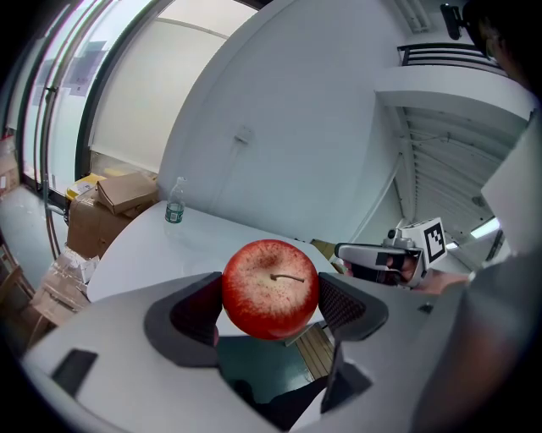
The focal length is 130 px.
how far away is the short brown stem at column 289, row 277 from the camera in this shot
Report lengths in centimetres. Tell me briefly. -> 7.5 cm.
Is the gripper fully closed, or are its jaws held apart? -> Held apart around an object
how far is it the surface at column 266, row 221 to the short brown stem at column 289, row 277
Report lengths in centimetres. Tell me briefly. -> Roughly 89.6 cm in a straight line.
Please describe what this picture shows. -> A wide-angle view shows a gripper holding a red apple above a white table, with a bottle, cardboard boxes and another hand-held device in the background.
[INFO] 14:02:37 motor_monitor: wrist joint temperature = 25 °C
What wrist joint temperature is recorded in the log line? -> The recorded wrist joint temperature is 25 °C.
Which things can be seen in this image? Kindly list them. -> Apple, gripper, bottle, table, cardboard boxes, hand-held device with a marker
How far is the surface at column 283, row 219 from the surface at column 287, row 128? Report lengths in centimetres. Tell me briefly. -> ~65.7 cm
